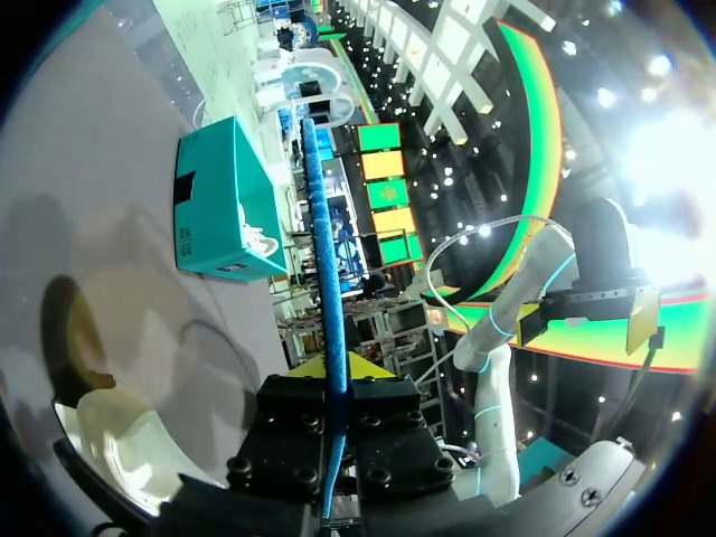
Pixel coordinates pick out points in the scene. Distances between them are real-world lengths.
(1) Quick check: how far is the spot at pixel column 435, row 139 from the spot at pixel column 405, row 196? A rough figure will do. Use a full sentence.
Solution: The spot at pixel column 405, row 196 lies at a distance from the spot at pixel column 435, row 139 of about 84 inches.
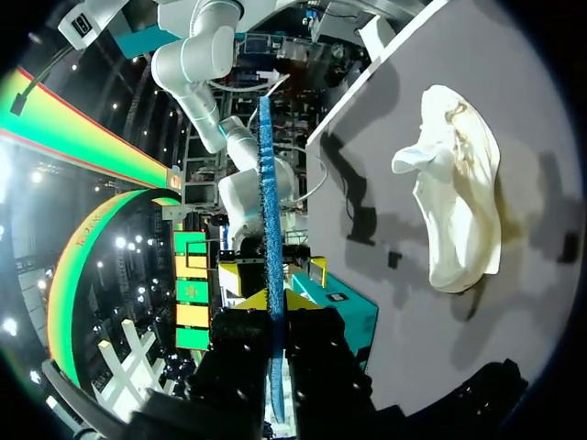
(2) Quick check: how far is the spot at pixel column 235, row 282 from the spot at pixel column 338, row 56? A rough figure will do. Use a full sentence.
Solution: The spot at pixel column 338, row 56 lies at a distance from the spot at pixel column 235, row 282 of about 97 inches.
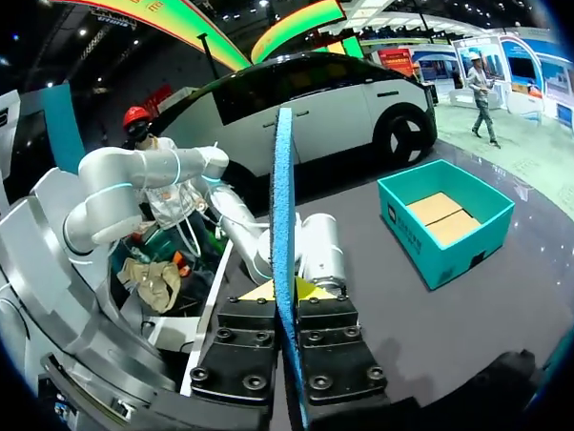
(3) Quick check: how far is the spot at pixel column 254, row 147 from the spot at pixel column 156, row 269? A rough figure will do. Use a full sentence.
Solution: The spot at pixel column 156, row 269 lies at a distance from the spot at pixel column 254, row 147 of about 72 inches.
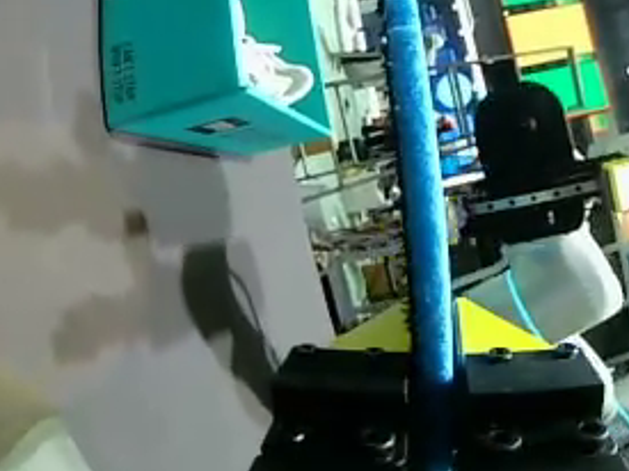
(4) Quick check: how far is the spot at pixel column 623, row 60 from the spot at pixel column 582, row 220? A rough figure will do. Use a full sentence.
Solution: The spot at pixel column 582, row 220 lies at a distance from the spot at pixel column 623, row 60 of about 284 inches.
